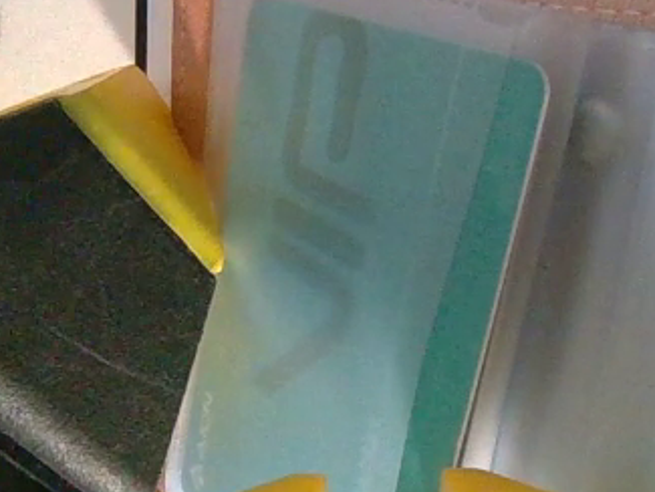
If I drew a straight line from point 81,460 to the teal credit card at 365,232, how long would it be in inches? A rough figure will do. Spell it out.
Answer:
two inches
Calculate the distance from point 55,23 to point 305,128. (in inches) A rough figure will do. Spell it out.
Answer:
three inches
Please identify which of point 81,460 and point 196,192 is nearest the camera.
Answer:
point 81,460
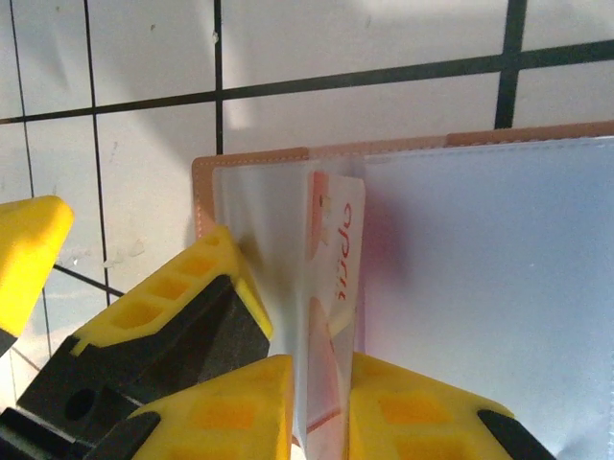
If I drew a straight line from the holder at 460,267 to point 352,56, how long would it be in inches? A rough figure will do. Spell it out.
Answer:
three inches
Calculate the distance from point 481,362 to point 114,258. (in inches) A rough figure will do. Spell it out.
Answer:
seven inches
Please identify which of the holder at 460,267 and point 257,92 is nearest the camera.
Answer:
the holder at 460,267
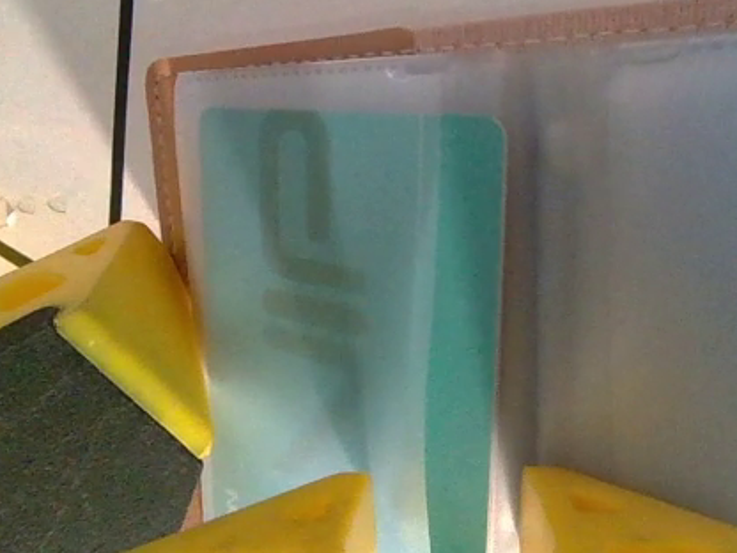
If I drew a straight line from point 539,71 to point 360,532, how long would it be in inches? A rough figure will do. Spell it out.
Answer:
two inches
Calculate the distance from the teal card at 342,277 to point 59,245. (in inches) A rough figure will do. Spell it out.
Answer:
three inches
Please identify which of point 59,245 and point 459,360 is nearest the camera.
Answer:
point 459,360
